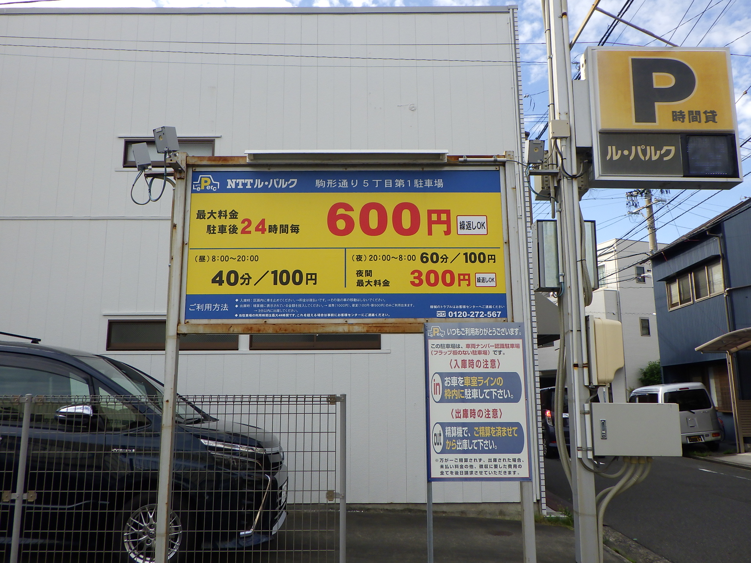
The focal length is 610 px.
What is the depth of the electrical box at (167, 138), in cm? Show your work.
Edges: (163, 126), (168, 151)
Physical size ≈ 15.4 cm
Size in the image = √((168 − 163)² + (151 − 126)²) = 25 px
Depth = focal length × physical size ÷ size in the image = 610 × 15.4 ÷ 25 = 375.8 cm
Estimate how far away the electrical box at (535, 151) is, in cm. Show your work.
Edges: (535, 139), (535, 163)
Physical size ≈ 16.0 cm
Size in the image = 163 − 139 = 24 px
Depth = focal length × physical size ÷ size in the image = 610 × 16.0 ÷ 24 = 406.7 cm
